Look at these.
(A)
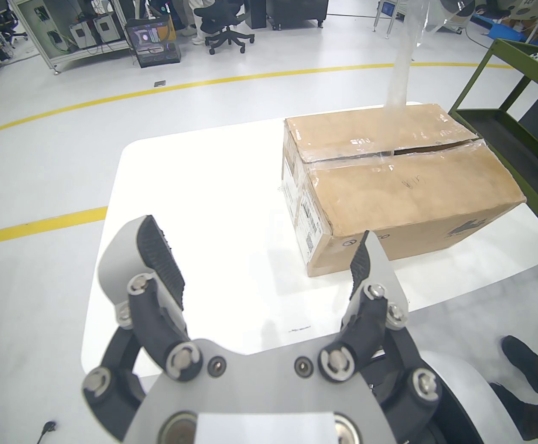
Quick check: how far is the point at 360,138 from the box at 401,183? Around 4.3 inches.
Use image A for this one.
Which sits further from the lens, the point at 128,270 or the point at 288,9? The point at 288,9.
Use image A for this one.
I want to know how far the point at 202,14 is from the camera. Around 88.2 inches.
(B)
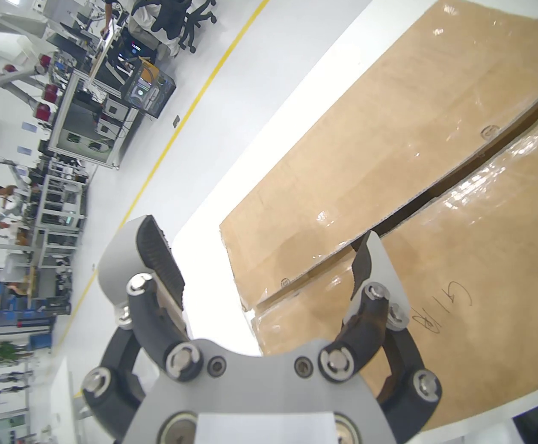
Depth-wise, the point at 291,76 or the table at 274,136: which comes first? The table at 274,136.
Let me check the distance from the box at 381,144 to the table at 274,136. Around 12.3 inches.
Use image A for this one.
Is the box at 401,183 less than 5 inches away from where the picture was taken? No.
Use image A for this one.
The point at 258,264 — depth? Around 15.3 inches.
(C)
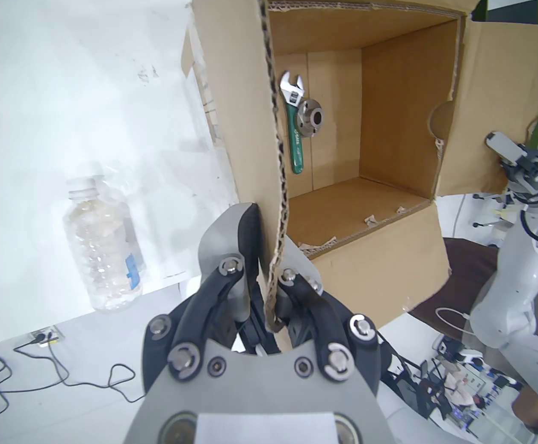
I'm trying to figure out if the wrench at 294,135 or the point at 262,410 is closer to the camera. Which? The point at 262,410.
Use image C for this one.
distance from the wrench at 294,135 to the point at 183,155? Around 6.7 inches.
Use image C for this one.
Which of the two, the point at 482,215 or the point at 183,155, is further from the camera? The point at 482,215.
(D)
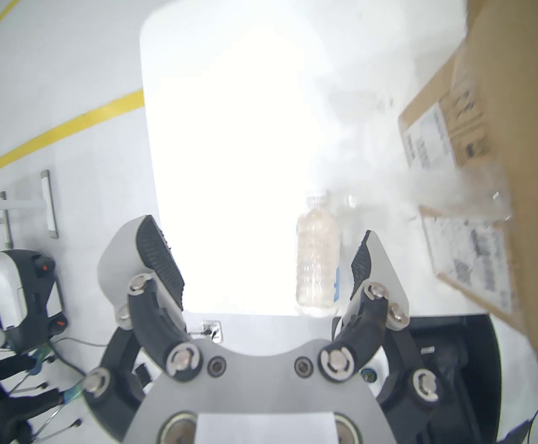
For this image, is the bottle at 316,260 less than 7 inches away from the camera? No.
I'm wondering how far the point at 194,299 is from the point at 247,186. Around 9.5 inches.
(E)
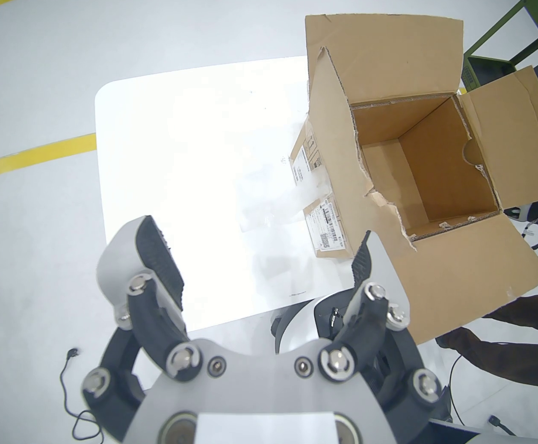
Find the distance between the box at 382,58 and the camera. Around 12.3 inches.
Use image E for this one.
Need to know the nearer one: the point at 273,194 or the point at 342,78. The point at 342,78.
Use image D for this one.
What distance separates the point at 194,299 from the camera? Around 15.4 inches.
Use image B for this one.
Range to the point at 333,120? Around 7.9 inches.
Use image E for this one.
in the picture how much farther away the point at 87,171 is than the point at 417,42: Around 26.5 inches.
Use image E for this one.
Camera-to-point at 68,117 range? Around 39.6 inches.
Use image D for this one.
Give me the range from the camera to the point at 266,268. Around 13.8 inches.
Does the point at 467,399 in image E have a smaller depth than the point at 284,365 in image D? No.
